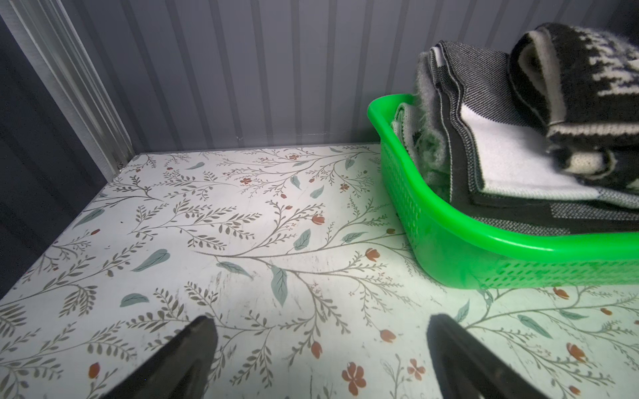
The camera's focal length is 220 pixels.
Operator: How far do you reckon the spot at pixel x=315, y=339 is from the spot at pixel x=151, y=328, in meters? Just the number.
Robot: 0.130
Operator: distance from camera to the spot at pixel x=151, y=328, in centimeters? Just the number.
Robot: 17.6
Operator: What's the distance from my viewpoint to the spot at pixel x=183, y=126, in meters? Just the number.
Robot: 0.400
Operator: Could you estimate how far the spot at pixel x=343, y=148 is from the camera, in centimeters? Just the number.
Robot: 40.2
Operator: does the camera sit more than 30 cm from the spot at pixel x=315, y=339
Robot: no
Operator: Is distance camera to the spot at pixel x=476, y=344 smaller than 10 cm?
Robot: yes
